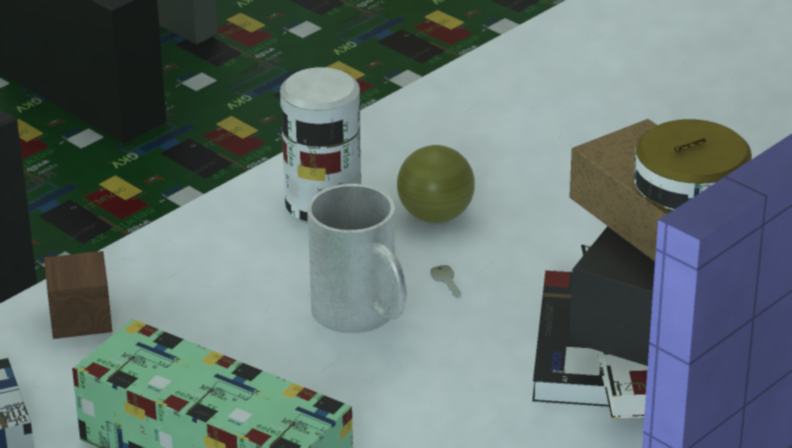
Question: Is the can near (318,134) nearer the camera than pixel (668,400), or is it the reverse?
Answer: pixel (668,400)

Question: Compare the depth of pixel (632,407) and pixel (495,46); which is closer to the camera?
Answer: pixel (632,407)

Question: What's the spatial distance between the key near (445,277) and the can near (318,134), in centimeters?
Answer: about 16 centimetres

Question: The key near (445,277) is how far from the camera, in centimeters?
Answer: about 183 centimetres

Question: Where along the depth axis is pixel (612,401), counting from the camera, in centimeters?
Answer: about 166 centimetres

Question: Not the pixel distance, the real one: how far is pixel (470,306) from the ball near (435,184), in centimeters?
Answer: about 12 centimetres

